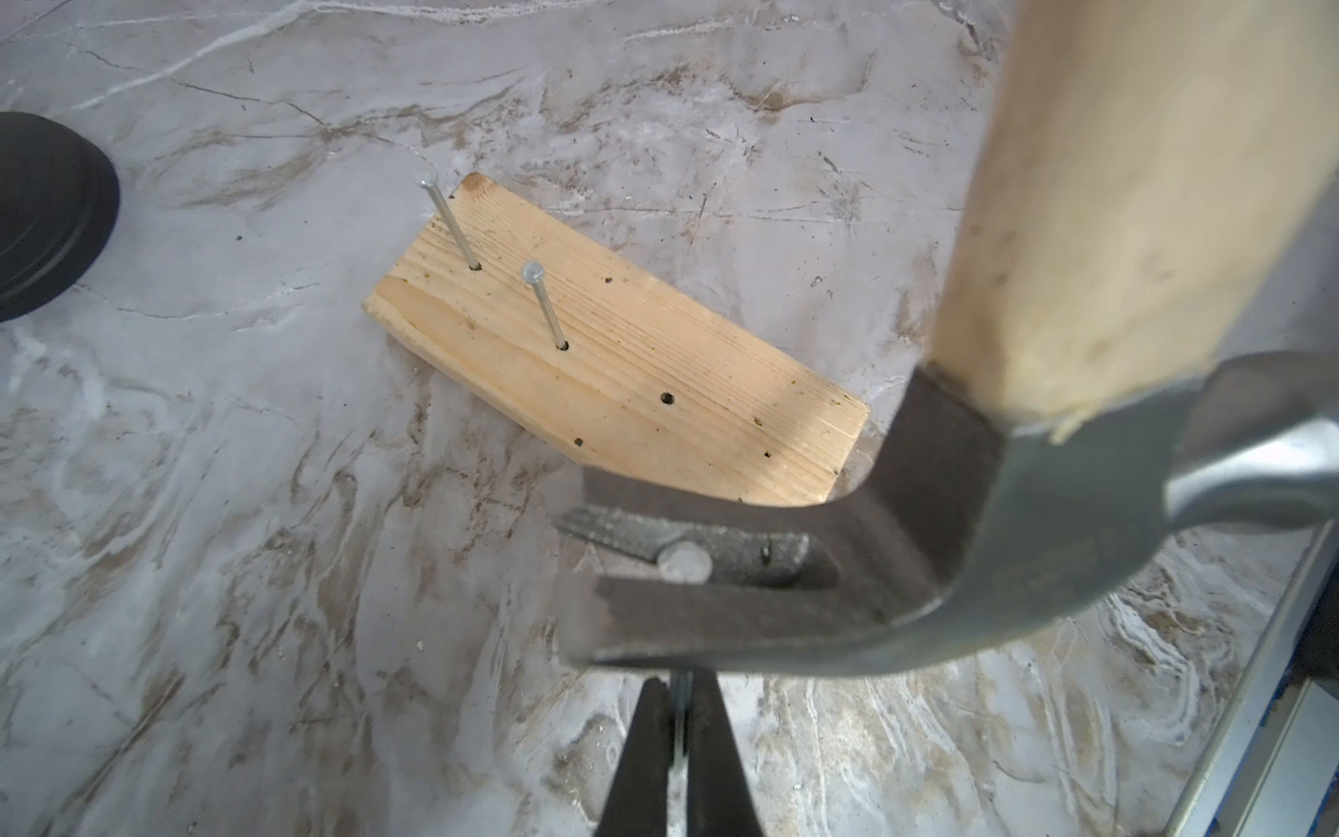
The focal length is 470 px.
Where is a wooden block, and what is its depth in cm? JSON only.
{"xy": [615, 371], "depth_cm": 18.7}
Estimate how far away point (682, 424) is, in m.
0.182
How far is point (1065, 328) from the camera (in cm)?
4.4
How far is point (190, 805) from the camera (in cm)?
18.3
